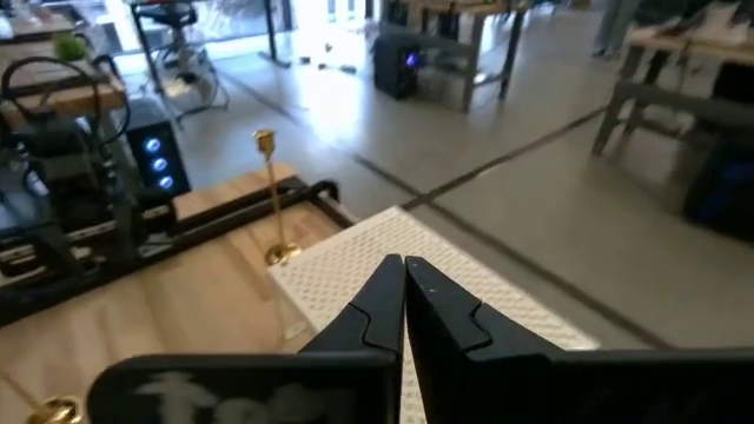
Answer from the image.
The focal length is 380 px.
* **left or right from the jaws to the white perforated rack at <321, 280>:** Left
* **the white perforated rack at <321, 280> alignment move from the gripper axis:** Left: 3.1 inches and down: 7.4 inches
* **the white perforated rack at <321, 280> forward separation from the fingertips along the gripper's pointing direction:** 12.3 inches
